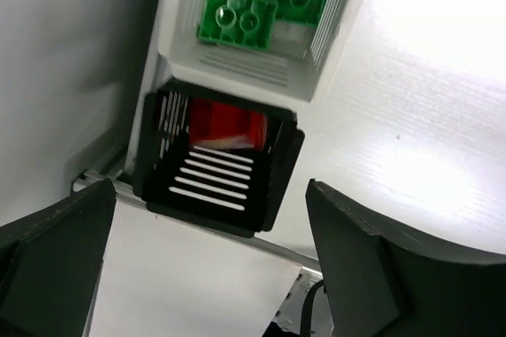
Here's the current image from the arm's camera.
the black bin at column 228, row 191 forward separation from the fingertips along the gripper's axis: 4.7 cm
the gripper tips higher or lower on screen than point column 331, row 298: higher
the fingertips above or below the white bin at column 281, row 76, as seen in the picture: below
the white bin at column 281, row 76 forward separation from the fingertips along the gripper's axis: 7.7 cm
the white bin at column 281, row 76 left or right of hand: right
